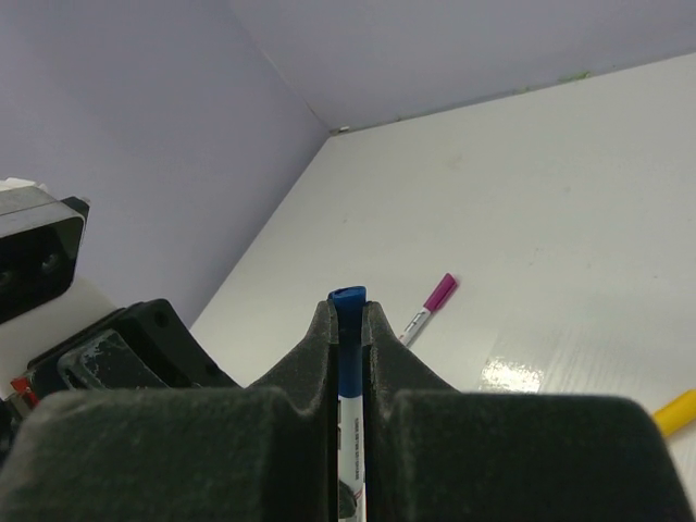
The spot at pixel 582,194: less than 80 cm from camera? Yep.
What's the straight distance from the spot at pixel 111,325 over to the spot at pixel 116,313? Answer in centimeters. Straight-line distance, the spot at pixel 111,325 to the spot at pixel 116,313: 1.1 cm.
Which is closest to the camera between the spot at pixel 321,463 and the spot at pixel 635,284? Out of the spot at pixel 321,463 and the spot at pixel 635,284, closest to the camera is the spot at pixel 321,463.
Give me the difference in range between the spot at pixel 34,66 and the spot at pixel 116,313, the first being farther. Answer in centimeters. Taking the spot at pixel 116,313 as the reference, the spot at pixel 34,66 is farther away by 40.1 cm.
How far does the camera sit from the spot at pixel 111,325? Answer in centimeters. The picture puts the spot at pixel 111,325 at a depth of 17.5 cm.
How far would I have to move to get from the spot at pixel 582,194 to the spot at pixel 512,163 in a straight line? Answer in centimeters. The real-world distance between the spot at pixel 582,194 and the spot at pixel 512,163 is approximately 10.3 cm.
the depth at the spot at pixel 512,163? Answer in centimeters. The spot at pixel 512,163 has a depth from the camera of 47.4 cm.
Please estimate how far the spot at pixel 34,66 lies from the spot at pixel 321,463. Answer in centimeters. The straight-line distance between the spot at pixel 34,66 and the spot at pixel 321,463 is 75.3 cm.
